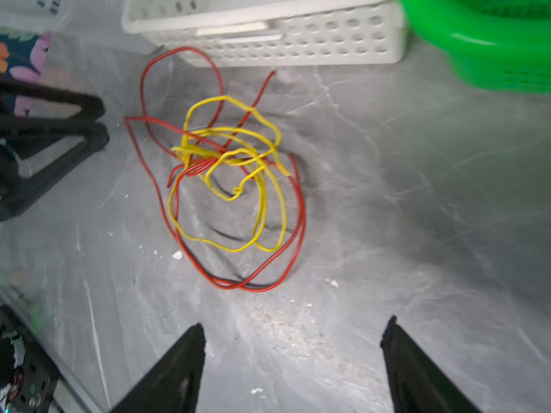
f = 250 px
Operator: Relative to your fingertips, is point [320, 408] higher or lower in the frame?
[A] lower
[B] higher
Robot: A
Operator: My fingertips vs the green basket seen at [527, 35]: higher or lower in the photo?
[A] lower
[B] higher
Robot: A
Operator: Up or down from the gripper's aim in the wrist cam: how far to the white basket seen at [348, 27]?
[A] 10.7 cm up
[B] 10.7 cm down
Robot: A
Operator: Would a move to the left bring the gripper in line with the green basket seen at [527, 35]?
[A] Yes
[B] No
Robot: B
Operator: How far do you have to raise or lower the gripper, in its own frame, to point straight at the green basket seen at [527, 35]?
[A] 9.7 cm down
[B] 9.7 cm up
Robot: B
